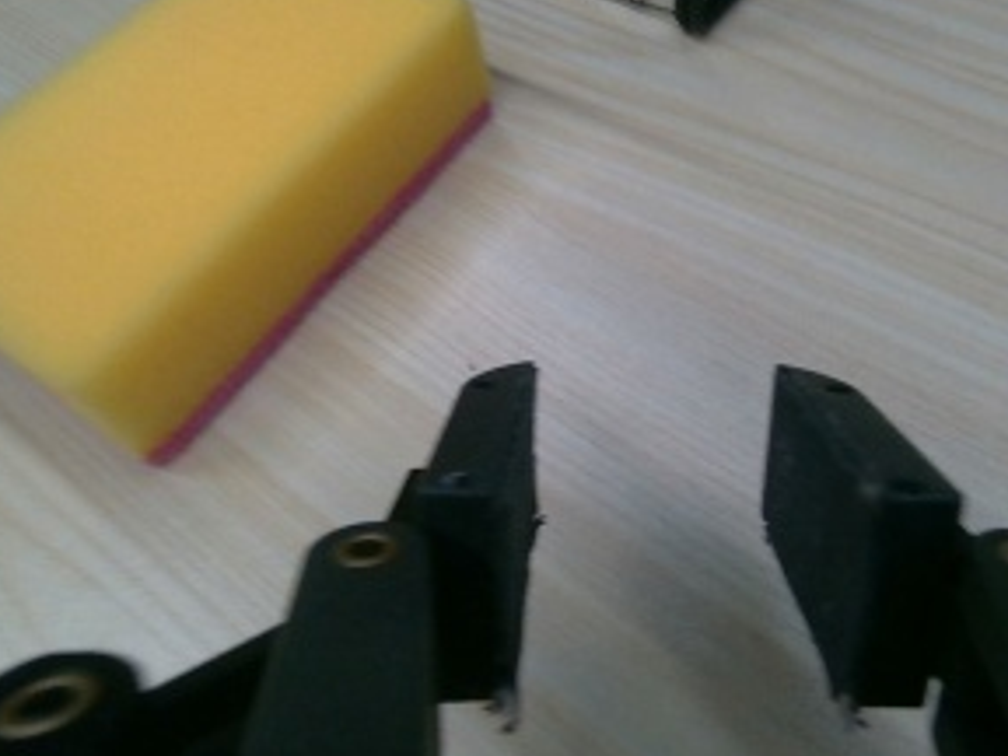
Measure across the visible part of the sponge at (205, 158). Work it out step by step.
Real size ≈ 7.4 cm
Edge pixels: (90, 52), (335, 277)
Size in the image = √((335 - 90)² + (277 - 52)²) = 333 px
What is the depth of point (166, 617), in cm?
13.1
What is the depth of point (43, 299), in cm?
13.1
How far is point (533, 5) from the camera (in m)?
0.20
